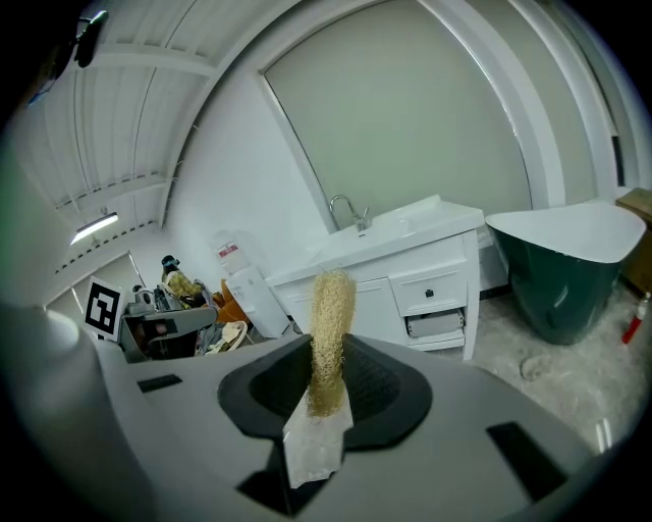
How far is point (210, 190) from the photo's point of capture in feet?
4.833

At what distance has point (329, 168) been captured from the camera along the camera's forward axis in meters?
1.083

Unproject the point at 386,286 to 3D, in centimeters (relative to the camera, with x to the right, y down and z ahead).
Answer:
(24.7, 11.1, 60.4)

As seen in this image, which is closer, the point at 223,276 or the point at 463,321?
the point at 463,321

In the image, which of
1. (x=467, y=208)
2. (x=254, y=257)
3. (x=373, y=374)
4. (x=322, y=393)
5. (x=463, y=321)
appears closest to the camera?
(x=373, y=374)

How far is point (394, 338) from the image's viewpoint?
2.333 ft

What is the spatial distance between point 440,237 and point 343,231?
697 mm

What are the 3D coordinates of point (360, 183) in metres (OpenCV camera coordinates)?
(0.245, -0.563, 1.044)

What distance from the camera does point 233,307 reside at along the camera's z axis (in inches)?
69.39

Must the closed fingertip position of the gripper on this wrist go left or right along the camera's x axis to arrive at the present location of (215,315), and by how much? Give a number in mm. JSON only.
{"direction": "left", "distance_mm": 169}

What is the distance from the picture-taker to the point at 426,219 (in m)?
0.610

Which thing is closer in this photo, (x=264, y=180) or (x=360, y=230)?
(x=360, y=230)

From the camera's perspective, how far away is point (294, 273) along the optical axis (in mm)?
740

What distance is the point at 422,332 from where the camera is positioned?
65.0cm

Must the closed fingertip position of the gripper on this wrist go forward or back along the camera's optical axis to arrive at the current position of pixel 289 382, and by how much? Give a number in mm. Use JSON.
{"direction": "back", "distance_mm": 32}

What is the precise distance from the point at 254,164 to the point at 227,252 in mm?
887

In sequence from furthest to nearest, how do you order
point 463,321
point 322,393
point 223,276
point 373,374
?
point 223,276, point 463,321, point 322,393, point 373,374

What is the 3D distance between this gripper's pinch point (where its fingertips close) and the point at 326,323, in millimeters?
13

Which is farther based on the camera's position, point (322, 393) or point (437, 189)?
point (437, 189)

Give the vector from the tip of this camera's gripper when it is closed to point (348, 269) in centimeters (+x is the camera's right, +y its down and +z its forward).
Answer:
(10.0, -1.3, 52.9)

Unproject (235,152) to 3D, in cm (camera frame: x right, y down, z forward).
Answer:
(-85.1, -101.0, 114.8)

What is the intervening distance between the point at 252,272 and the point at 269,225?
584mm

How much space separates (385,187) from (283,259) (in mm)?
1059

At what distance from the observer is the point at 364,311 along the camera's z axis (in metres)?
0.704

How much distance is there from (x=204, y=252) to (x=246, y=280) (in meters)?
1.306

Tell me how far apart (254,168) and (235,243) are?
2.636 feet

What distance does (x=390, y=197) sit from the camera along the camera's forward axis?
1.004 meters
